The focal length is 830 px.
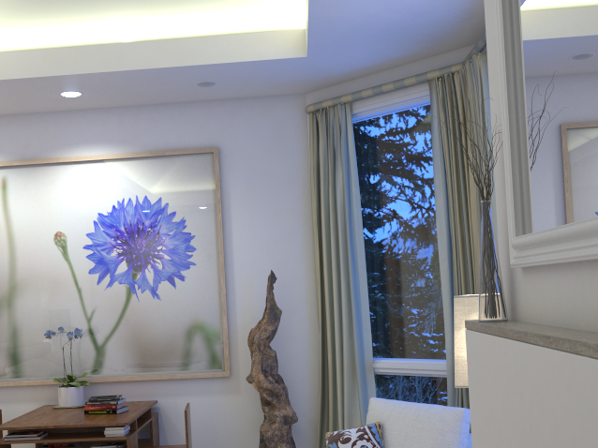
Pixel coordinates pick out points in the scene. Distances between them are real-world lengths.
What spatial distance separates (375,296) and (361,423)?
0.76 metres

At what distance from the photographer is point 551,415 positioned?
1.73 m

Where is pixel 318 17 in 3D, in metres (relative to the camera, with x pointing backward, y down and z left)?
(-3.90, -0.94, -0.08)

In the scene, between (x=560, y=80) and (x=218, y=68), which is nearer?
(x=560, y=80)

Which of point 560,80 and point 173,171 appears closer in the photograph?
point 560,80

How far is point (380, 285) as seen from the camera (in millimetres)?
5010

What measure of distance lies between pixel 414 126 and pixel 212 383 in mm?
2008

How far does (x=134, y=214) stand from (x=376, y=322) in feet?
5.51

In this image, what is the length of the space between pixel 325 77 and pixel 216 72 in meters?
0.68

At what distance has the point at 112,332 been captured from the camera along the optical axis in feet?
17.1

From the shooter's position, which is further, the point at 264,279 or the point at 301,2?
the point at 264,279

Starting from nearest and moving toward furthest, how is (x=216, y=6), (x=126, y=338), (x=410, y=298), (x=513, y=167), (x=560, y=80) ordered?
(x=560, y=80) → (x=513, y=167) → (x=216, y=6) → (x=410, y=298) → (x=126, y=338)

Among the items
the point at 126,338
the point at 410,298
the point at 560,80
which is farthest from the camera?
the point at 126,338

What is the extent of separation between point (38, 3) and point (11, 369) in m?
2.31

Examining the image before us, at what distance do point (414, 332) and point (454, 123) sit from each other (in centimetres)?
120

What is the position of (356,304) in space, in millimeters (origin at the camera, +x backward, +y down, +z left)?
(-4953, 477, -340)

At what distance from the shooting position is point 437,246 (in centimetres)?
474

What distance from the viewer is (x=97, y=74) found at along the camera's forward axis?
15.0 feet

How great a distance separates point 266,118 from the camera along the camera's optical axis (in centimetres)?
535

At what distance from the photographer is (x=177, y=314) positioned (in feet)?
17.2

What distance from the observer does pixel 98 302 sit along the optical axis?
206 inches

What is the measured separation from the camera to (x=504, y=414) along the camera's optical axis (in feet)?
7.00

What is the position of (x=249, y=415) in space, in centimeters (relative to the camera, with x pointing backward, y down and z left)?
(-519, 122, 31)
